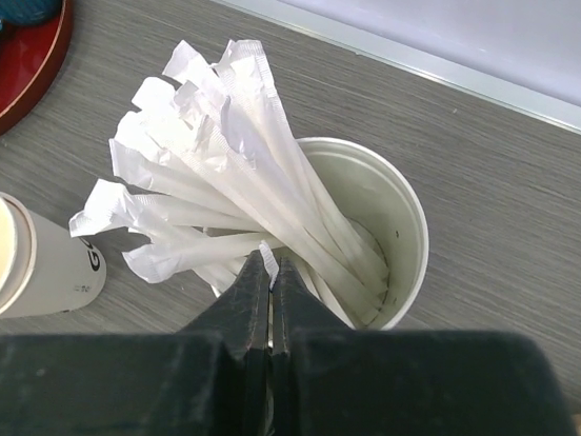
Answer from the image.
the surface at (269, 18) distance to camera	16.3 inches
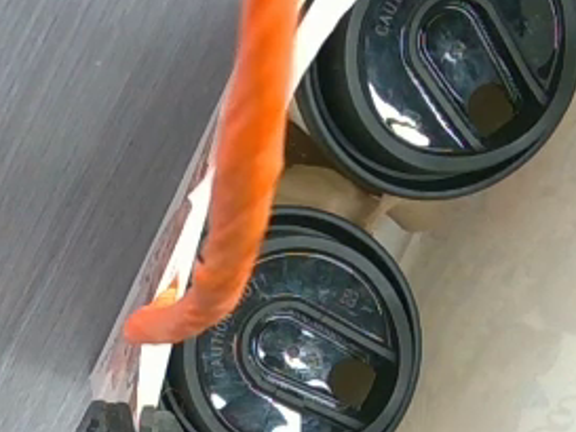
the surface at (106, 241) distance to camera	14.7 inches
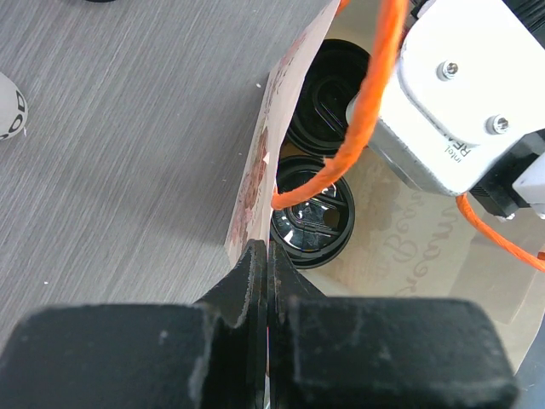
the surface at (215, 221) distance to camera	14.9 inches
